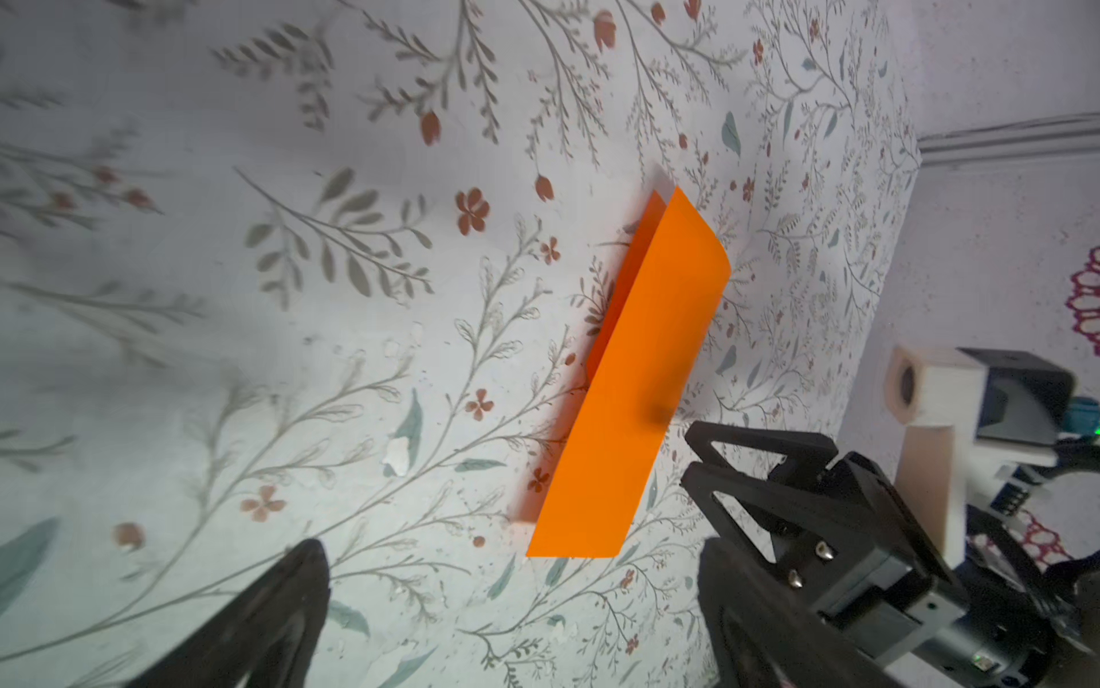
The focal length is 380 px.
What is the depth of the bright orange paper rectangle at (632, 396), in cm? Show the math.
True span ≈ 20.9 cm
Edge pixels: (569, 557), (703, 220)
Apparent span = √((703 − 569)² + (557 − 220)²) = 363 px
Distance = focal length × true span ÷ apparent span = 380 × 20.9 ÷ 363 = 21.9 cm
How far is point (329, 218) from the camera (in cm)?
12.6
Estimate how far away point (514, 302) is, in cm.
17.7
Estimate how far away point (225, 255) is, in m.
0.112
